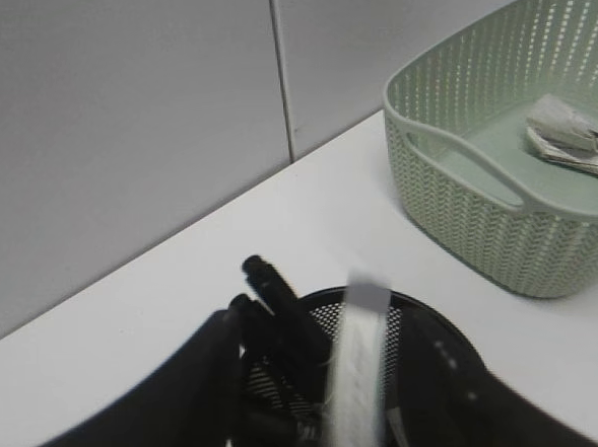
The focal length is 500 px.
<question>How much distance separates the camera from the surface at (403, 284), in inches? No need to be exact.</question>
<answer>About 12in.</answer>
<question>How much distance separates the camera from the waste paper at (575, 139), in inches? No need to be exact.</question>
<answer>About 13in.</answer>
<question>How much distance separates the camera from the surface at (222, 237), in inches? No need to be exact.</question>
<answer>About 13in.</answer>
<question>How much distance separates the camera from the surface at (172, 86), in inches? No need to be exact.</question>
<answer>About 11in.</answer>
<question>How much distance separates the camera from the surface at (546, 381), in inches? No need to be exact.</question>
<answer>About 10in.</answer>
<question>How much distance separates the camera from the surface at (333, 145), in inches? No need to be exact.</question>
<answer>About 16in.</answer>
